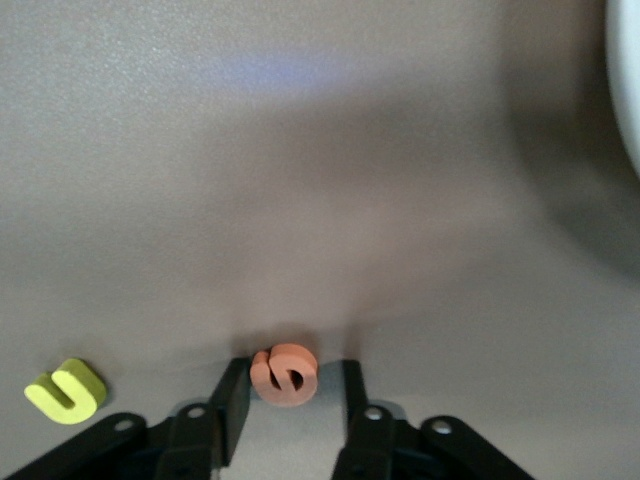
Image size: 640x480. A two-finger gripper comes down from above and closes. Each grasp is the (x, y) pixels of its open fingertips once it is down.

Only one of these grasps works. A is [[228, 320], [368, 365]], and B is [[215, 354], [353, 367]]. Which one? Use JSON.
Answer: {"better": "B", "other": "slips"}

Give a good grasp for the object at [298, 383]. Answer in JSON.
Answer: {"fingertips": [[224, 363], [342, 379]]}

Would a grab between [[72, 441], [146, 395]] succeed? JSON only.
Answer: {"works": false, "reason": "slips"}

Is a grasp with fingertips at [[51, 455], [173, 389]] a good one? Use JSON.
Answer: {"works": false, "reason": "misses"}

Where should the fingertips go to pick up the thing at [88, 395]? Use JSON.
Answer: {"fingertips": [[36, 411], [113, 363]]}

